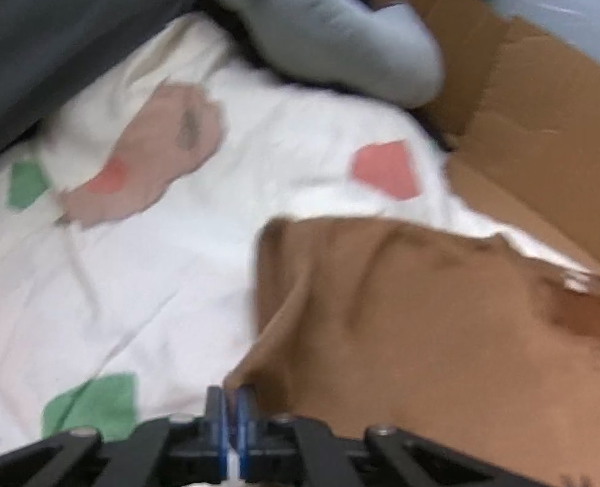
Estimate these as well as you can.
depth of the surface at (x=173, y=362): 0.204 meters
the surface at (x=158, y=135) range from camera: 0.311 meters
camera proximity the surface at (x=397, y=315) vs the surface at (x=453, y=214): the surface at (x=397, y=315)
Euclidean the surface at (x=518, y=181)–the surface at (x=85, y=291): 0.541 meters
the surface at (x=85, y=291) depth estimate: 0.219 meters
deeper of the surface at (x=534, y=364) and the surface at (x=518, y=181): the surface at (x=518, y=181)
